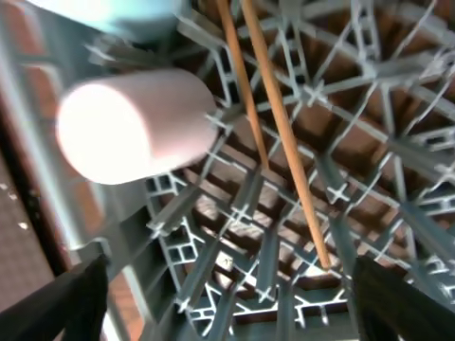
the chopstick at 261,48 relative offset (hand frame):
1.6 cm right; 6.0 cm up; 12.8 cm forward.
wrist cam up-down from the gripper axis to the pale pink cup at 135,129:
2.3 cm up.
forward distance from the gripper tips along the tool axis to the pale pink cup at 135,129:
8.2 cm.
gripper lateral delta to the pale pink cup at 135,129:
5.2 cm left.
